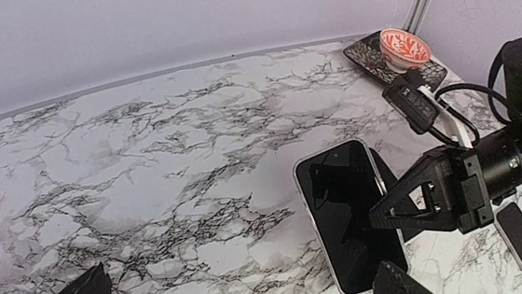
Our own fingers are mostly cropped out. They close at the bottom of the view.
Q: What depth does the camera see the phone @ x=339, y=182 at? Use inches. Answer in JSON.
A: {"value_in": 11.4}
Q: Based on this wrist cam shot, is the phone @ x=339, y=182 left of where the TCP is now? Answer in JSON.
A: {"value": false}
